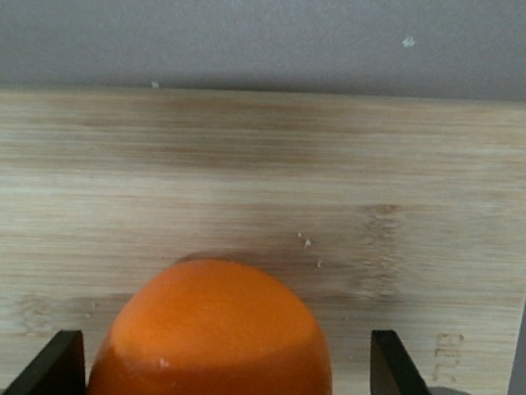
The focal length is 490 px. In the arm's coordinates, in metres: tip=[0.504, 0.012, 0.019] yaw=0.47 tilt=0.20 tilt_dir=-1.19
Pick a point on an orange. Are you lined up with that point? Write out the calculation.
Orange: at (212, 364)
Where the gripper would land: (233, 301)
Offset right in the image ≈ -0.001 m
Offset up in the image ≈ 0.021 m (measured parallel to the ground, though from here the point appears below the landing spot)
Image right, in the arm's axes = (cos(yaw), sin(yaw)) = (cos(0.47), sin(0.47)) = (0.892, 0.453)
Image up, in the arm's axes = (-sin(yaw), cos(yaw)) = (-0.453, 0.892)
Move = offset right × image right + offset up × image up = -0.001 × (0.892, 0.453) + 0.021 × (-0.453, 0.892) = (-0.010, 0.018) m
Target = tip + move = (0.504, 0.012) + (-0.010, 0.018) = (0.494, 0.030) m
Length of the move = √((-0.010)² + 0.018²) = 0.021 m
Lined up (within 0.02 m)? 0.021 ≥ 0.02, so no
